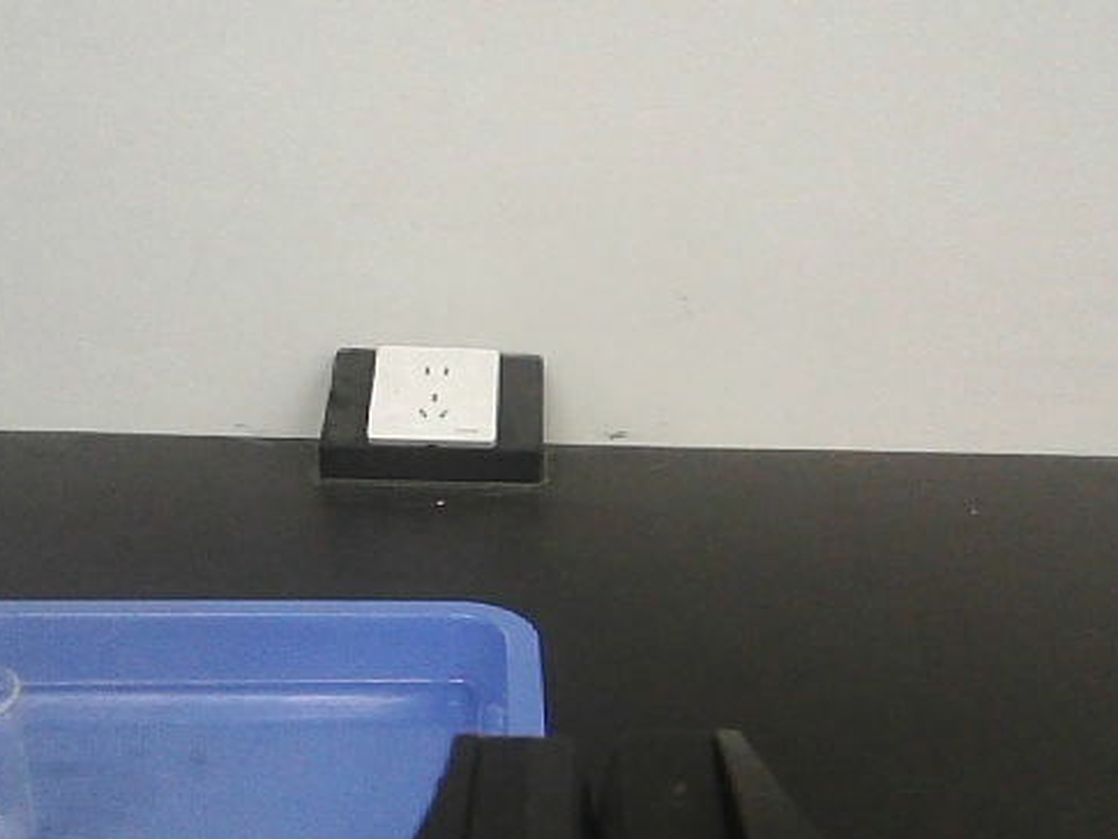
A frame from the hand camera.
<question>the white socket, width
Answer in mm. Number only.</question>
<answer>88</answer>
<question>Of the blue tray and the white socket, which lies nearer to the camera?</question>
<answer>blue tray</answer>
